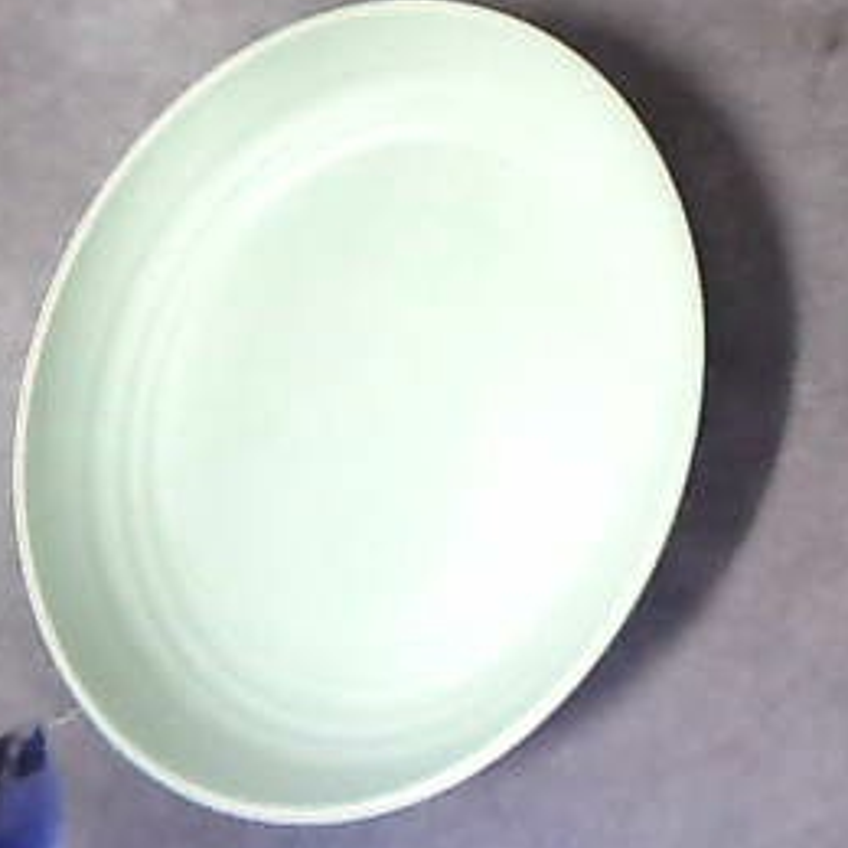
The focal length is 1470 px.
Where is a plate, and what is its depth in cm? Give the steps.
Position in the image: (366, 376)
Endpoints: (170, 787), (546, 34)
Size in the image = sqrt((546 - 170)^2 + (787 - 34)^2) = 842 px
True size ≈ 19.5 cm
Distance = focal length * true size / size in the image = 1470 * 19.5 / 842 = 34.0 cm
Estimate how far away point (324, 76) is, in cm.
37.5
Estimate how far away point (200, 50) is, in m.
0.422
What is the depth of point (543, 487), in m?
0.335
